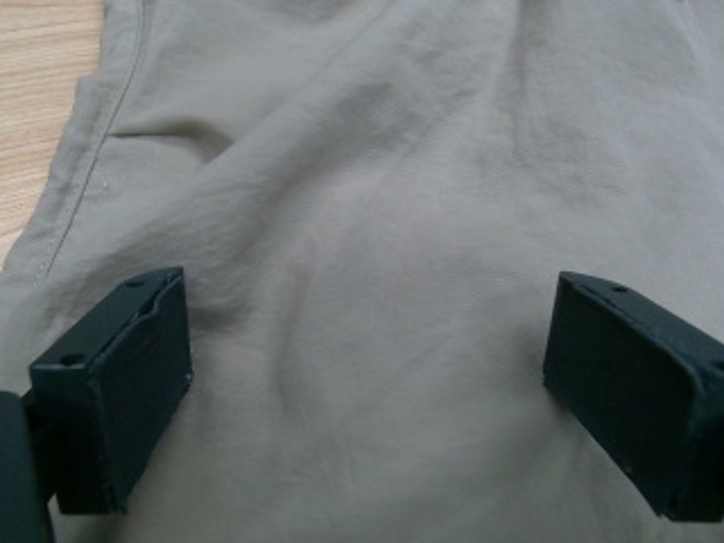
the surface at x=234, y=35 z-depth - 14.9 cm.
depth at the surface at x=204, y=419 - 8.7 cm.
more distant: the surface at x=673, y=96 or the surface at x=290, y=116 - The surface at x=673, y=96.
the surface at x=259, y=360 distance from lens - 9.4 cm.
